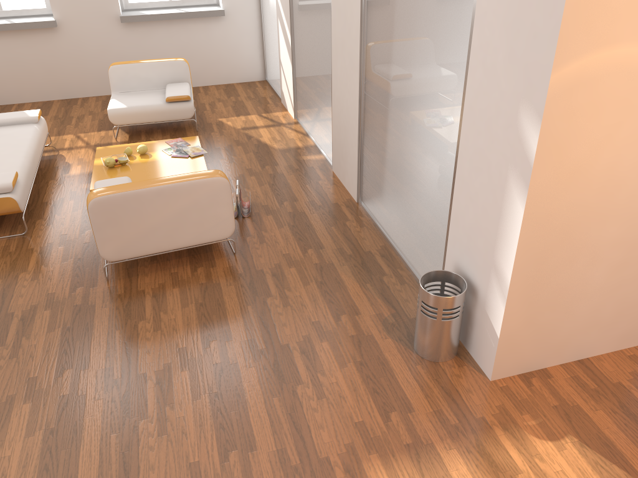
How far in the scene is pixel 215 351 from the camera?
3.16 m

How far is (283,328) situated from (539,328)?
1432mm

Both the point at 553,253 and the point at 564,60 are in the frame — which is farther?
the point at 553,253

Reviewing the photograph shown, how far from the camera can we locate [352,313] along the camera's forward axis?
3.43 meters

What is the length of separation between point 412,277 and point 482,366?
91 cm

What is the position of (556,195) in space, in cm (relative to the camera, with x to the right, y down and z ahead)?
(103, -19, 240)

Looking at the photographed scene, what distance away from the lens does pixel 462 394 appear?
285cm

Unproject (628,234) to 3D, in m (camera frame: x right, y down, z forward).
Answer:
(1.49, -0.02, 2.66)

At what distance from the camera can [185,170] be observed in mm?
4959

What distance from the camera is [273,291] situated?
3.64m

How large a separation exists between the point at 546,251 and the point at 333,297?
56.6 inches

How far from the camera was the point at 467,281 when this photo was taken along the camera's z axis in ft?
9.83

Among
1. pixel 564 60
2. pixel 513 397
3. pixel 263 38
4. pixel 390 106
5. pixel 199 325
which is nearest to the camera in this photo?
pixel 564 60

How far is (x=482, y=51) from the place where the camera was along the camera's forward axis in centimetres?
251

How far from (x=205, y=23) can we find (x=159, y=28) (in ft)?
2.00

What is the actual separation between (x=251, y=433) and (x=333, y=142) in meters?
3.09

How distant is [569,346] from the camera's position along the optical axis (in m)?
2.97

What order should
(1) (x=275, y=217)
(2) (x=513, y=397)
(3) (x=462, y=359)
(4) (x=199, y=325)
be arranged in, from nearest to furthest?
(2) (x=513, y=397), (3) (x=462, y=359), (4) (x=199, y=325), (1) (x=275, y=217)

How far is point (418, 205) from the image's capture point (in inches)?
138

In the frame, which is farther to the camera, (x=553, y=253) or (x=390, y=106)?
(x=390, y=106)

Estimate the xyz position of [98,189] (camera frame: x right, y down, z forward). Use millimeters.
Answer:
(-1400, -314, 3502)

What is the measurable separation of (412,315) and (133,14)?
5.85m

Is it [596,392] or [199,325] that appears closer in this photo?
[596,392]
